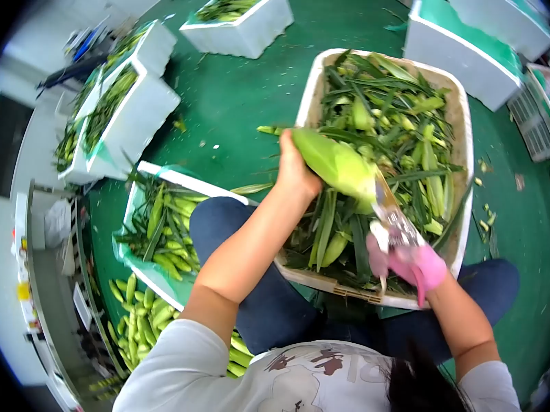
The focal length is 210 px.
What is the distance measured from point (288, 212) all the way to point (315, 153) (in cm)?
9.6

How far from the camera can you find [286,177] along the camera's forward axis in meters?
0.32

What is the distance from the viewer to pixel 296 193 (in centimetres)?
31.7

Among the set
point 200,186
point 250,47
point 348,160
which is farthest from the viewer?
point 250,47

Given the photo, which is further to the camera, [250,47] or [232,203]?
[250,47]

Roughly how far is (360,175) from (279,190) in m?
0.13

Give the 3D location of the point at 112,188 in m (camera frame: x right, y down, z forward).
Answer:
(-1.343, -0.137, 1.350)

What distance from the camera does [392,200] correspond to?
9.74 inches

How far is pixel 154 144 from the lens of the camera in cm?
120.3

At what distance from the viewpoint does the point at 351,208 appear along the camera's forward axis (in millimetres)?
472

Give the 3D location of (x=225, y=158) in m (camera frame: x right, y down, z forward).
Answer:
(-0.248, -0.238, 1.017)

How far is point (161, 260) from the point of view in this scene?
0.83 metres

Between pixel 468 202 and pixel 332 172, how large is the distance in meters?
0.39

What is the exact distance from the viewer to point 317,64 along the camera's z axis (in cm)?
50.4

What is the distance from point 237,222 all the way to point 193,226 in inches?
3.50

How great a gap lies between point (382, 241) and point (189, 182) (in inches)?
24.30

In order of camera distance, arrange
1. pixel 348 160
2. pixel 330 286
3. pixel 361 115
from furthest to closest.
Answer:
pixel 361 115, pixel 330 286, pixel 348 160

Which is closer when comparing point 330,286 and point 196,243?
point 196,243

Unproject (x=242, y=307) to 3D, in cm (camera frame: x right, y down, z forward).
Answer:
(-6.5, 19.9, 37.9)

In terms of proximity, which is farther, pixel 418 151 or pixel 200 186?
pixel 200 186

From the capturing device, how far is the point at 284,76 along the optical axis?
0.98 metres

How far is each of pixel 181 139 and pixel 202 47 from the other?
76.0 centimetres

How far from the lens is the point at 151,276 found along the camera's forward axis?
2.428 feet
